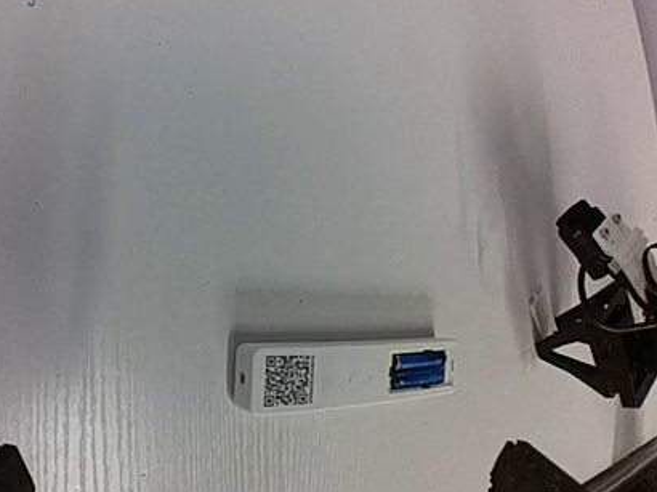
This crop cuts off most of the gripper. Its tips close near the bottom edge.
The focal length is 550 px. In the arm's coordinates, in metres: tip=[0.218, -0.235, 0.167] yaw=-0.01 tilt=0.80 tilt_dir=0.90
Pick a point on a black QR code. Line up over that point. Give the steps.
Black QR code: at (290, 374)
Going straight down, the gripper lands at: (63, 368)
Offset right in the image ≈ 0.109 m
Offset up in the image ≈ -0.004 m
Image right, in the arm's axes = (cos(yaw), sin(yaw)) = (cos(-0.01), sin(-0.01)) = (1.000, -0.010)
Image up, in the arm's axes = (-sin(yaw), cos(yaw)) = (0.010, 1.000)
Move = offset right · image right + offset up · image up = 0.109 · (1.000, -0.010) + (-0.004) · (0.010, 1.000) = (0.109, -0.005) m
New position = tip + move = (0.218, -0.235) + (0.109, -0.005) = (0.327, -0.240) m
Distance to move = √(0.109² + (-0.005)²) = 0.109 m
Lined up already (within 0.02 m)? 0.109 ≥ 0.02, so no
